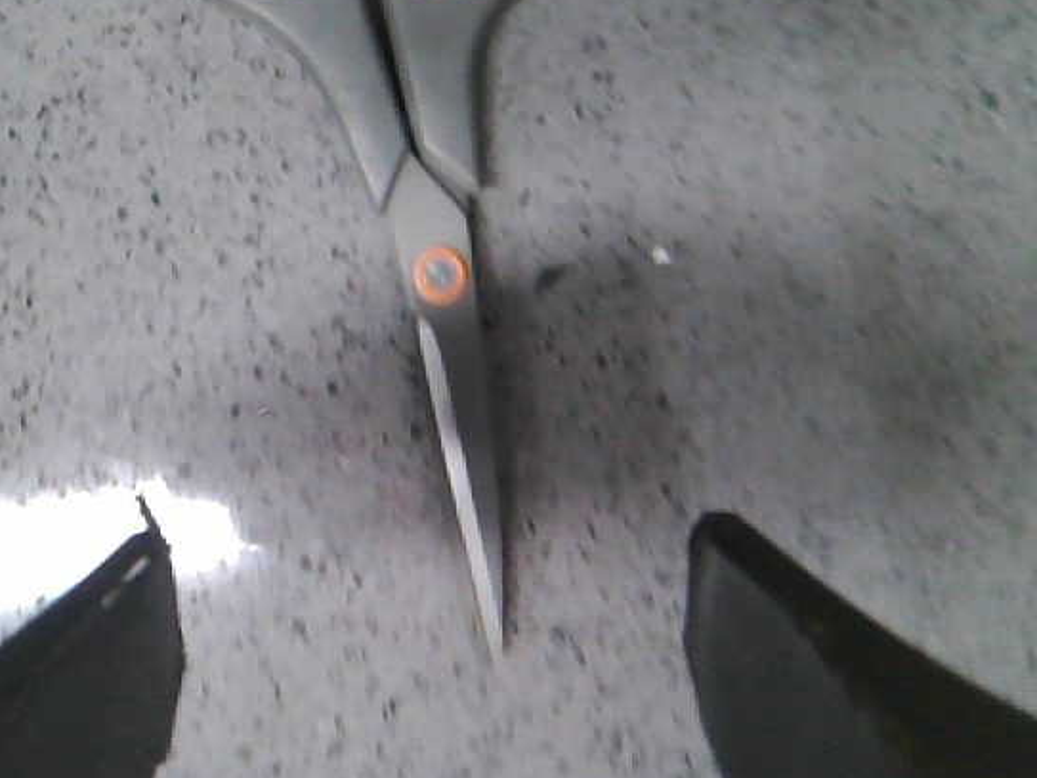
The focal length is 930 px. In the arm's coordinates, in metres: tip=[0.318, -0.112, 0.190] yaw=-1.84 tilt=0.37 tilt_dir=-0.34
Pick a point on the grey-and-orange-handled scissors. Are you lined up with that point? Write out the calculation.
Grey-and-orange-handled scissors: at (407, 108)
Going straight down, the gripper lands at: (424, 488)
Error right in the picture: about -0.001 m
Error up in the picture: about 0.079 m
Picture right, in the arm's axes = (cos(yaw), sin(yaw)) = (cos(-1.84), sin(-1.84)) = (-0.266, -0.964)
Picture up, in the arm's axes = (-sin(yaw), cos(yaw)) = (0.964, -0.266)
Move = error right * picture right + error up * picture up = -0.001 * (-0.266, -0.964) + 0.079 * (0.964, -0.266) = (0.076, -0.020) m
New position = tip + move = (0.318, -0.112) + (0.076, -0.020) = (0.394, -0.132) m
Length of the move = sqrt(0.076^2 + (-0.020)^2) = 0.079 m
Lined up (within 0.02 m)? 0.079 >= 0.02, so no
